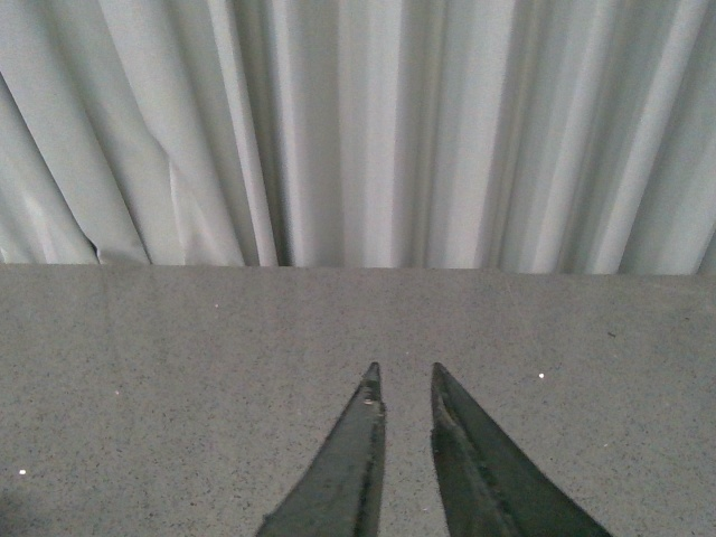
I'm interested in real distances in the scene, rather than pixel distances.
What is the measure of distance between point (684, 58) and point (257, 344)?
2.059ft

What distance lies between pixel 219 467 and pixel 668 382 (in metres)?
0.478

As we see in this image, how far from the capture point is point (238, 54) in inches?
21.43

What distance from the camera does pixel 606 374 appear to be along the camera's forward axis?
0.499 m

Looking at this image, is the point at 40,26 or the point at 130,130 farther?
the point at 130,130

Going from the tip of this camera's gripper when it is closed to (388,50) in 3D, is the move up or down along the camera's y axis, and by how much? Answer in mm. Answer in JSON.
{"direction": "up", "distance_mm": 301}

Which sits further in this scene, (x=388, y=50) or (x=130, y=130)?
(x=130, y=130)

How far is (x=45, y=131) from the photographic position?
564 mm

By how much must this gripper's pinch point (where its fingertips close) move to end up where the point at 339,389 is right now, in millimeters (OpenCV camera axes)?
(-28, 103, 380)

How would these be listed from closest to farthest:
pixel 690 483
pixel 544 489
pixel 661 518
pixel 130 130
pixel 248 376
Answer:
pixel 544 489 → pixel 661 518 → pixel 690 483 → pixel 248 376 → pixel 130 130

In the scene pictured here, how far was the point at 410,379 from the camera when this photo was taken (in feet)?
1.614

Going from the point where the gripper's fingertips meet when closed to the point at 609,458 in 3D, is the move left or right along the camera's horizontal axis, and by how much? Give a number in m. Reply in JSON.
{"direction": "right", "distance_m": 0.221}

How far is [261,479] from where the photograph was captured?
1.267 feet

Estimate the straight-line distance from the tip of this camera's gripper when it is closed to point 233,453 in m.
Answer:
0.362

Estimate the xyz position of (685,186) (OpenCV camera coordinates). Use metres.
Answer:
(0.473, -0.127, 0.639)

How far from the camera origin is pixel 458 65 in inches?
22.98

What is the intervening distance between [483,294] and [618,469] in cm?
29.6

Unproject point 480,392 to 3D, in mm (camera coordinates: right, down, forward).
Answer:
(131, 127, 477)

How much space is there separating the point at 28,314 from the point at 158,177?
0.257m

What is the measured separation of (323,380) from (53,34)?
1.746 ft

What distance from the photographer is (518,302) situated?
62.8 centimetres

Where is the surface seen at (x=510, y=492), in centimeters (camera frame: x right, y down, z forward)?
(2.2, 3.1, 6.3)

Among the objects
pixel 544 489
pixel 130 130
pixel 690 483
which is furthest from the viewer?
pixel 130 130

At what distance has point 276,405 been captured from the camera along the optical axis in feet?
1.509

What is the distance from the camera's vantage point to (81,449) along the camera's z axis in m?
0.415

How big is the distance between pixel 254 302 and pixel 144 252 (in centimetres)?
23.8

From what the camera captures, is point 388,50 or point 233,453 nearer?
point 233,453
